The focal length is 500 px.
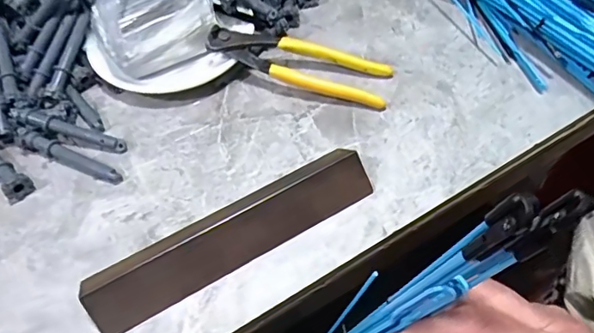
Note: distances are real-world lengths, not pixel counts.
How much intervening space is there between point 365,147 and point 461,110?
9.3 centimetres

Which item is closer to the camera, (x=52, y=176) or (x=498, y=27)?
(x=52, y=176)

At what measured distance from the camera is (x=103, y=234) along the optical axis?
1.253 ft

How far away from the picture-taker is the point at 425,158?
405 millimetres

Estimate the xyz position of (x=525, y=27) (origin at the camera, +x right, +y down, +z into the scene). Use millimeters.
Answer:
(213, -130, 459)

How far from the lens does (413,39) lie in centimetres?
48.3

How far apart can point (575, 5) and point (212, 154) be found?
1.120ft

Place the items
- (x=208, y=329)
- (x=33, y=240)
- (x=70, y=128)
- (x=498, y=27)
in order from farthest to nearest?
(x=498, y=27) → (x=70, y=128) → (x=33, y=240) → (x=208, y=329)

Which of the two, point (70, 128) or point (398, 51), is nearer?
point (70, 128)

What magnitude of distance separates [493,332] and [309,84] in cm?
28.8

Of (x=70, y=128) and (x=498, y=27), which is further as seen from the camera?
(x=498, y=27)

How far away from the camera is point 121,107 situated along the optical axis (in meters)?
0.455

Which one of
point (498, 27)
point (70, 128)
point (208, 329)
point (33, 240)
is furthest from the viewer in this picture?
point (498, 27)

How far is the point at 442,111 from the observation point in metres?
0.432

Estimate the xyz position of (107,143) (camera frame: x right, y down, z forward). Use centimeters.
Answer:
(-15.8, -1.9, 42.0)

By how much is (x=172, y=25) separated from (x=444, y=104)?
0.251 metres

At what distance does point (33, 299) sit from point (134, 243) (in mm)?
77

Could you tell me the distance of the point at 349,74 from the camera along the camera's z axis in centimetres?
46.1

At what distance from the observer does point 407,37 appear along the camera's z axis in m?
0.486

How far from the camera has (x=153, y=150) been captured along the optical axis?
1.392ft

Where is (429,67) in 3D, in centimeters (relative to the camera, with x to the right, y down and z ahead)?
(12.3, -9.2, 46.1)

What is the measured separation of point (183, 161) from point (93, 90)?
128 millimetres

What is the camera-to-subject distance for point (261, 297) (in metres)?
0.348
